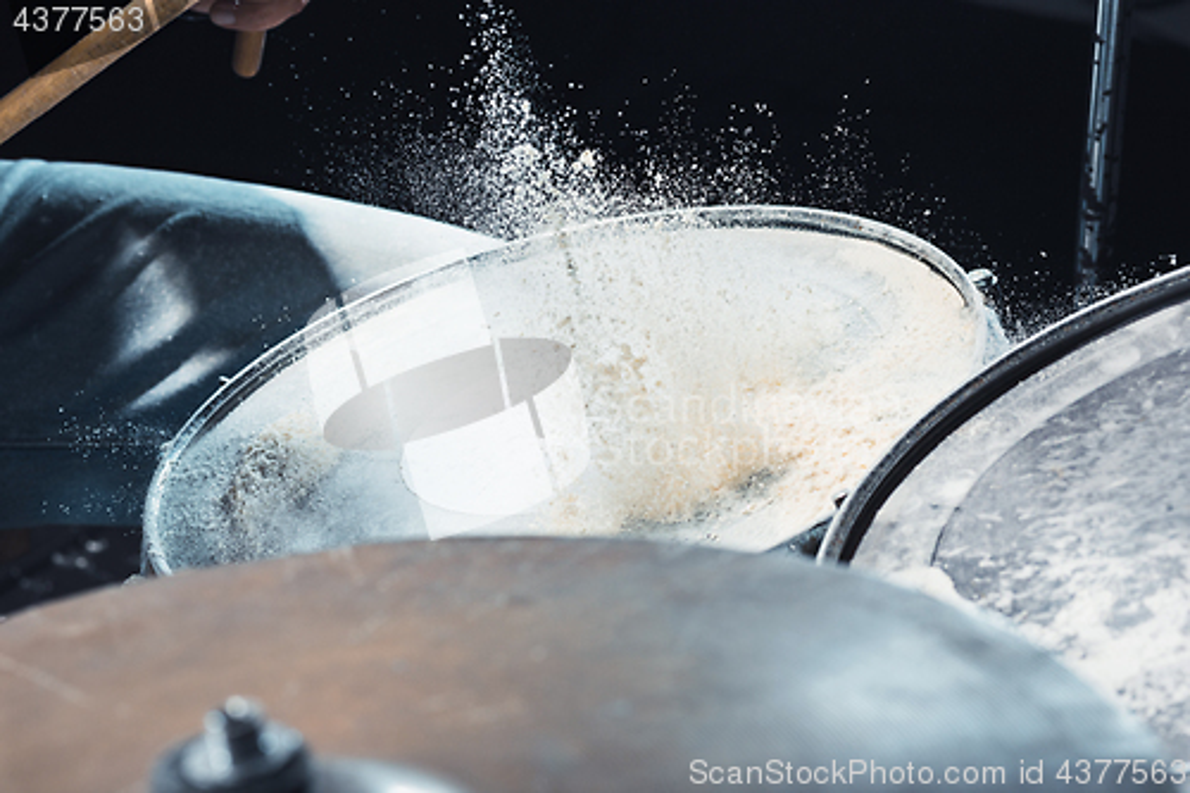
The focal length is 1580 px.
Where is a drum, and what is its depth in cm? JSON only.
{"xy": [581, 394], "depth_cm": 64.2}
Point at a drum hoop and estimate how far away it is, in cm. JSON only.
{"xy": [527, 248], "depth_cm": 73.9}
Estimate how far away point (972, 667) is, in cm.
35.1
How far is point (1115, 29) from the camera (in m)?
0.66
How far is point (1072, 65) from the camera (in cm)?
72.6
